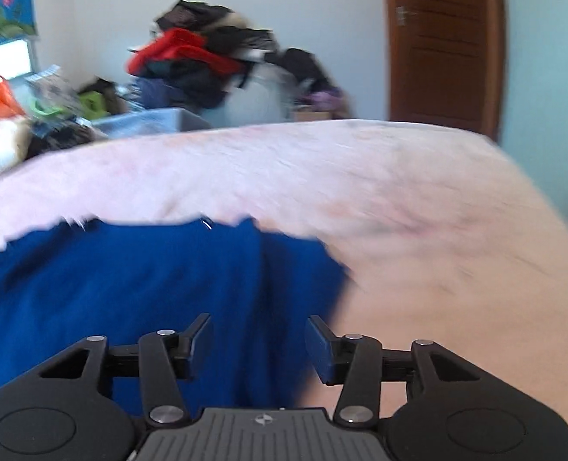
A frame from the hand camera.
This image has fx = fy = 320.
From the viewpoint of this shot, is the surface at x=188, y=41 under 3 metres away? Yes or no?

Yes.

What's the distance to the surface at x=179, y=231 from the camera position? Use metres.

The surface at x=179, y=231 sits about 0.35 metres away.

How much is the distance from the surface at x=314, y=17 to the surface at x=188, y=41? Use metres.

I'd say 0.92 metres.

